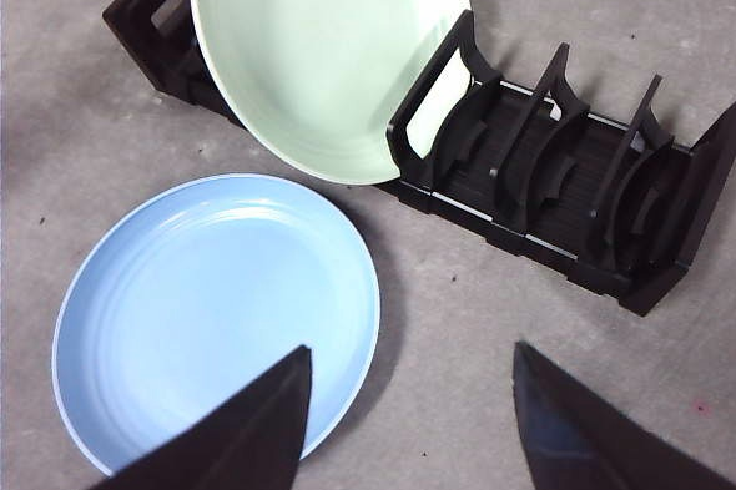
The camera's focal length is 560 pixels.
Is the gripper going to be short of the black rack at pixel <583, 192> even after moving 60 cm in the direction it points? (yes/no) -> no
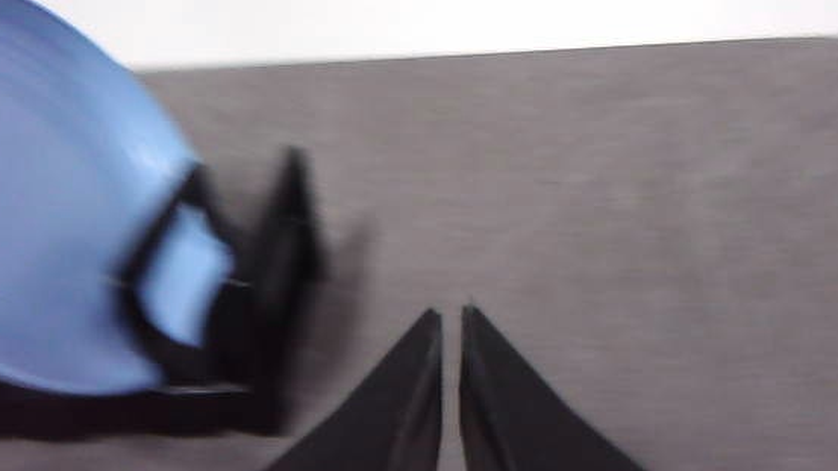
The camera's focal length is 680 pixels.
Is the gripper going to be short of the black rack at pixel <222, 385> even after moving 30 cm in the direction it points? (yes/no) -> no
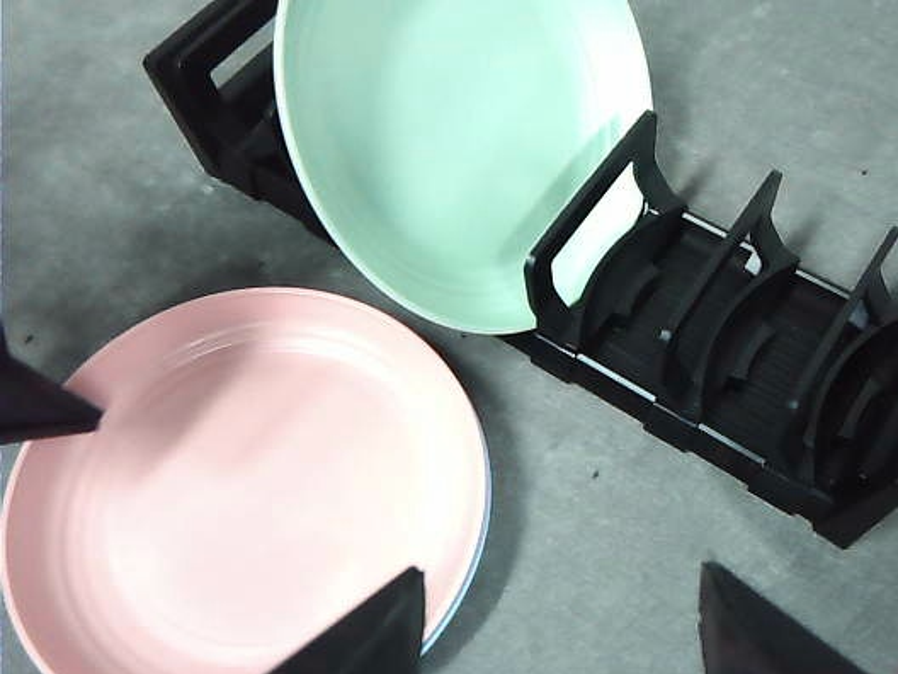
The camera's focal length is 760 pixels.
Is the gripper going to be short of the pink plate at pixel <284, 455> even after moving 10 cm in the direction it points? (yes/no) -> yes
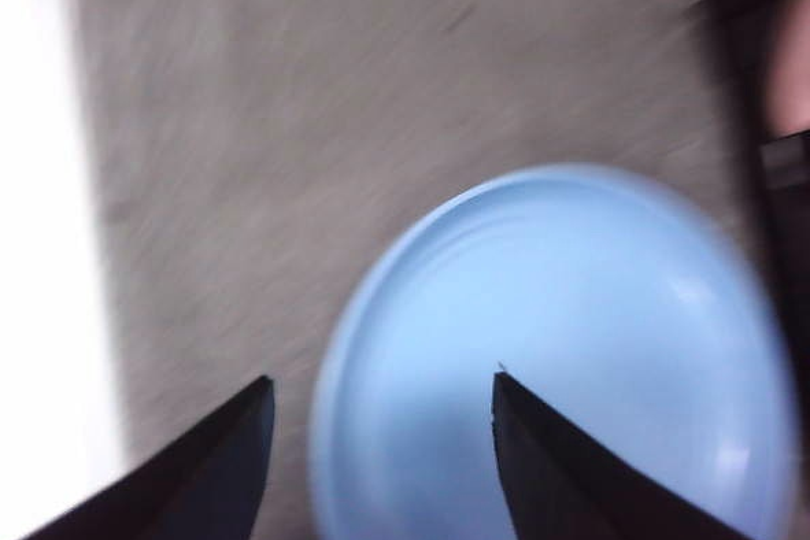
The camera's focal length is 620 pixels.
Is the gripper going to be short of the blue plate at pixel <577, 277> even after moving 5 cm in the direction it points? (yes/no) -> yes
